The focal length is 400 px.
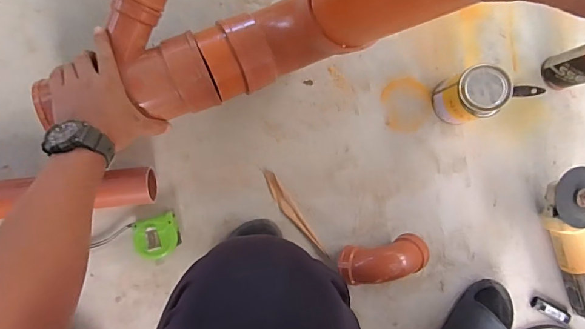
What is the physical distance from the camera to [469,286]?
671 millimetres

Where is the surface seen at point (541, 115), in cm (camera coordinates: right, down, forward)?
(46.0, -9.1, 69.2)

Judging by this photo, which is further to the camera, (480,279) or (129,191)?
(480,279)

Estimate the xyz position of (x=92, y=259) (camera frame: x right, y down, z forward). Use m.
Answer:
(-0.301, 0.142, 0.638)

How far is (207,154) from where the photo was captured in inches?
25.60

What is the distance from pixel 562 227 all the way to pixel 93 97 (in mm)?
723

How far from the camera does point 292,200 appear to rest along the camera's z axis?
0.662 meters

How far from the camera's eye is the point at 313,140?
67.0cm

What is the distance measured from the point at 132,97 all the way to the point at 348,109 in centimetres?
33.5

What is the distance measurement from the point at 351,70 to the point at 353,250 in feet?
0.992

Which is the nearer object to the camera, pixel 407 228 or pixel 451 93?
pixel 451 93

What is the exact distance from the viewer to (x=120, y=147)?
0.515 m

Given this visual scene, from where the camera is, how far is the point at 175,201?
647mm

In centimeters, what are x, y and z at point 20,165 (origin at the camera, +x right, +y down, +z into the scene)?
(-40.9, 0.0, 64.0)

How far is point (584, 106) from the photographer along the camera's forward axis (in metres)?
0.698

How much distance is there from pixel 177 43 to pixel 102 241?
305 millimetres

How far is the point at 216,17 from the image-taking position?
0.659 m

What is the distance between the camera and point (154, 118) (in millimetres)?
564

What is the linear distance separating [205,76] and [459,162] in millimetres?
453

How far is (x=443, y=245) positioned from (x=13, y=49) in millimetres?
758

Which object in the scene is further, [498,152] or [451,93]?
[498,152]
